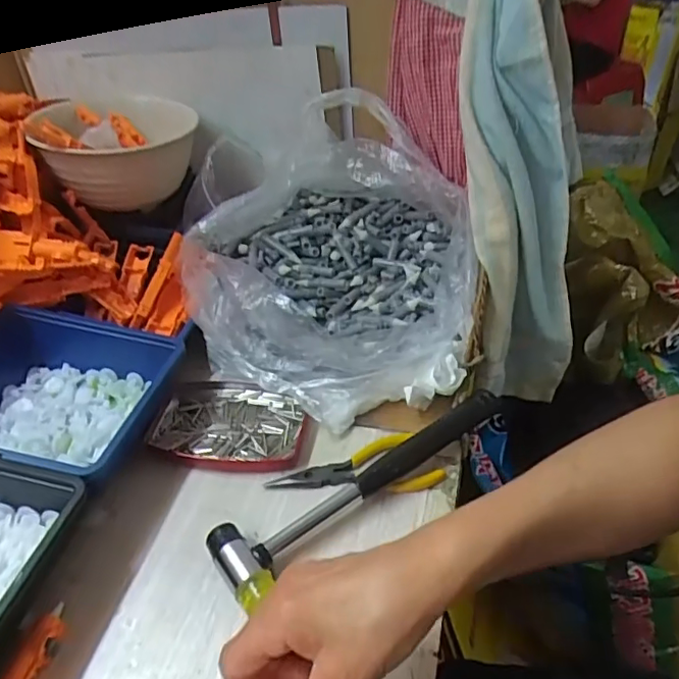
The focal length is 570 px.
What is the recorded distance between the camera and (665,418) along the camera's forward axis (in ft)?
1.085

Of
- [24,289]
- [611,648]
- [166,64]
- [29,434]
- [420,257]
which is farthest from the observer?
[611,648]

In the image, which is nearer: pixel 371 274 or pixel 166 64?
pixel 371 274

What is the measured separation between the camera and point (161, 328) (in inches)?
20.10

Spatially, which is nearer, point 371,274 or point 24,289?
point 24,289

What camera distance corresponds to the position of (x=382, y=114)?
21.39 inches

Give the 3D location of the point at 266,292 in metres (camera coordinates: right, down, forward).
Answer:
(-0.059, -0.038, 0.460)

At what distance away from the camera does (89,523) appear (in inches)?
16.13

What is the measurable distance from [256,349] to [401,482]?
166 mm

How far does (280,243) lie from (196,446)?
232 millimetres

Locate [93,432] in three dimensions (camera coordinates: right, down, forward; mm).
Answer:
(-195, 74, 451)

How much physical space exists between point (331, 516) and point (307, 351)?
138 mm

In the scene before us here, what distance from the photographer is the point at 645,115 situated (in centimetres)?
203.3

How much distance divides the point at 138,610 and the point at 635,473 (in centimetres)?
30.2

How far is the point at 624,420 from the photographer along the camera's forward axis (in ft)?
1.134

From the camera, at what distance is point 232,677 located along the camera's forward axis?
0.266m

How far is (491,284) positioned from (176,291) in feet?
0.949

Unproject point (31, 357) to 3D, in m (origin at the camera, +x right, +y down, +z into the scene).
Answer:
(-0.268, 0.016, 0.497)

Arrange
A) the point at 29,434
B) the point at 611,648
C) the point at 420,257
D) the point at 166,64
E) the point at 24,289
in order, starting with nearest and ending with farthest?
the point at 29,434 < the point at 24,289 < the point at 420,257 < the point at 166,64 < the point at 611,648

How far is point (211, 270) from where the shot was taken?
1.701 feet

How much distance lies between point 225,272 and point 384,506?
24.5cm

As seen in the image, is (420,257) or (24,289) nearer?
(24,289)

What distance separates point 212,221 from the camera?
0.550 metres
